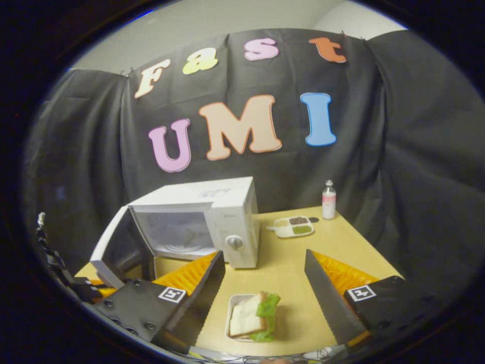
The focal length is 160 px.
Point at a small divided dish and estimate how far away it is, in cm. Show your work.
Location: (291, 226)
Opposite edges: (272, 229), (312, 224)
Apparent size = √((312 − 272)² + (229 − 224)²) = 40 px
True size ≈ 17.0 cm
Distance = focal length × true size / apparent size = 160 × 17.0 / 40 = 68.0 cm
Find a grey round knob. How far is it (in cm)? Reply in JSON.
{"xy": [234, 241], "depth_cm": 39.6}
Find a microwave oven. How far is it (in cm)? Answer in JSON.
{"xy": [213, 218], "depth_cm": 38.4}
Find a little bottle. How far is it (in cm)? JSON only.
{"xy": [329, 199], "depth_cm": 66.5}
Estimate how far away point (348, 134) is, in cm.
72.9
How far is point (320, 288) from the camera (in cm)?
9.2
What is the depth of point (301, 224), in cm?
66.3
